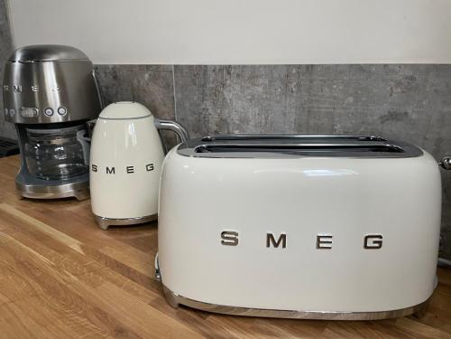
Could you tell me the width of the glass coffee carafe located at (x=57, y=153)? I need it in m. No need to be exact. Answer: About 0.15 m, judging by the image.
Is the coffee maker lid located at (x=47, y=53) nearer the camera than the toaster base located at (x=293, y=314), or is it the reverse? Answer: It looks like the toaster base is nearer.
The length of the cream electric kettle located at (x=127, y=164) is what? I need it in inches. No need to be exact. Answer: Around 9 in, longest side.
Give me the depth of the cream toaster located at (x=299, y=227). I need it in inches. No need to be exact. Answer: Looks like 32 in.
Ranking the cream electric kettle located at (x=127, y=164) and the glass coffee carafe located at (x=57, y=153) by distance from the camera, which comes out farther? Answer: The glass coffee carafe, it's more distant.
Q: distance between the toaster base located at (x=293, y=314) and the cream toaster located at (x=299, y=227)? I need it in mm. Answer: Somewhere around 131 mm.
